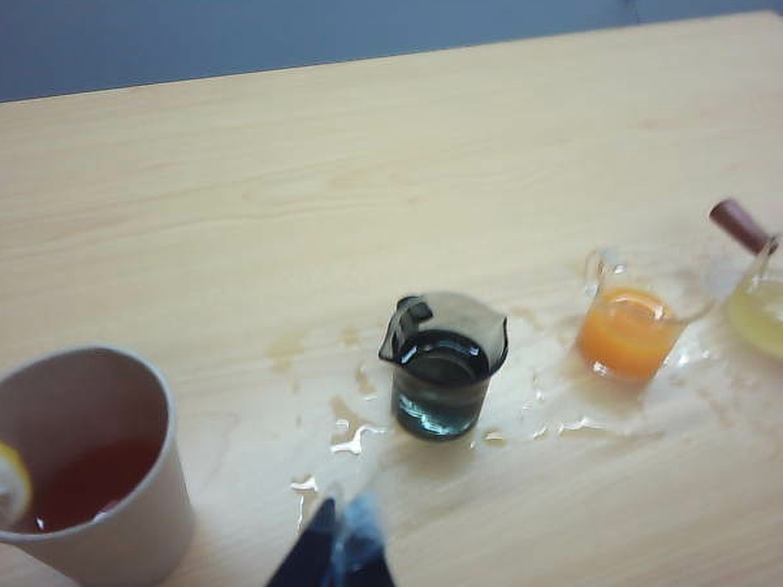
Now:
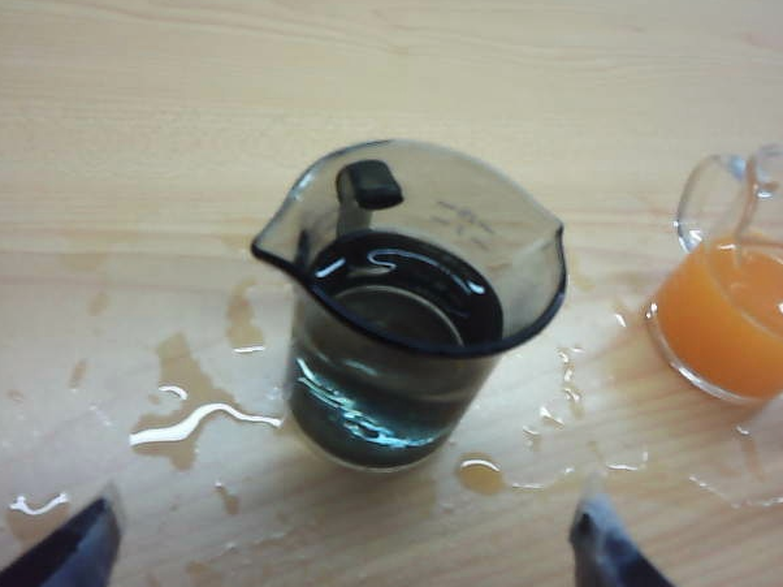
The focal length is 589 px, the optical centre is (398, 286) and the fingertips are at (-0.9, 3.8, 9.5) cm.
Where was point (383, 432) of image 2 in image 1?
[443, 425]
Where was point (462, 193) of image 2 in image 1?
[459, 309]
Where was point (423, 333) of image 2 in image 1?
[454, 375]
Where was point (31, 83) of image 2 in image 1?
[220, 276]
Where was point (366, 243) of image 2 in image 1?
[420, 337]
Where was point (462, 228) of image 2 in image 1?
[462, 324]
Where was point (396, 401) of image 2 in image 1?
[446, 409]
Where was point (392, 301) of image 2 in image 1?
[438, 362]
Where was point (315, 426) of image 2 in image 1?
[411, 427]
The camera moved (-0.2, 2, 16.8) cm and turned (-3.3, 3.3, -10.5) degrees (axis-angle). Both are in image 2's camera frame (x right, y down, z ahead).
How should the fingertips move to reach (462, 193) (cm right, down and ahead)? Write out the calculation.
Same point in image 1: (459, 309)
Lens distortion: small
Corrected for the turn = (459, 309) rotated by (3.3, -3.3, 10.5) degrees = (423, 283)
Parallax in y = 283 - 193 = 90 px
Pixels from centre = 283 - 286 = -3 px
Depth = (focal length * move down - pixels from centre * move ahead) / parallax = (589 * 2 - (-3) * 16.8) / 90 = (1178 - (-50.4)) / 90 = 1228.4 / 90 = 13.6 cm
Right of the camera = (x - centre x) * depth / focal length = (462 - 398) * 13.6 / 589 = 1.5 cm
Down from the camera = (y - centre y) * depth / focal length = (193 - 286) * 13.6 / 589 = -2.1 cm
Offset = (right, down, depth) - fingertips = (1.5, -2.1, 13.6) - (-0.9, 3.8, 9.5) = (2.4, -5.9, 4.1) cm
Between the fingers? no
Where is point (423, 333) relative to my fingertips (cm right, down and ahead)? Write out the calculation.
Same point in image 1: (454, 375)
Lens distortion: small, but there's too little parallax to triangulate reliably
Depth by eye: about 15.3 cm
Right of the camera = (x - centre x) * depth / focal length = (423 - 398) * 15.3 / 589 = 0.6 cm
Down from the camera = (y - centre y) * depth / focal length = (333 - 286) * 15.3 / 589 = 1.2 cm
Offset = (right, down, depth) - fingertips = (0.6, 1.2, 15.3) - (-0.9, 3.8, 9.5) = (1.5, -2.6, 5.8) cm
Between the fingers? no
